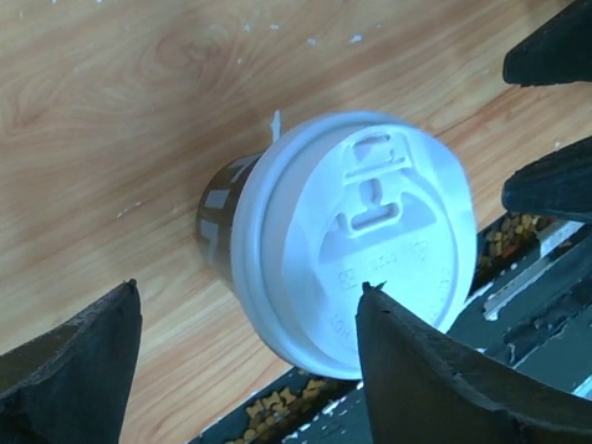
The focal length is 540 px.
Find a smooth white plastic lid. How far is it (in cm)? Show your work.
Position in the image: (355, 210)
Opposite edges: (240, 299), (466, 178)
Apparent size = sqrt((466 - 240)^2 + (299 - 178)^2) = 256 px
True size: about 8.6 cm
Depth = focal length * true size / apparent size = 540 * 8.6 / 256 = 18.1 cm
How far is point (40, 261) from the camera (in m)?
0.232
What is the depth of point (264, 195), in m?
0.159
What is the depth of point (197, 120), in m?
0.251
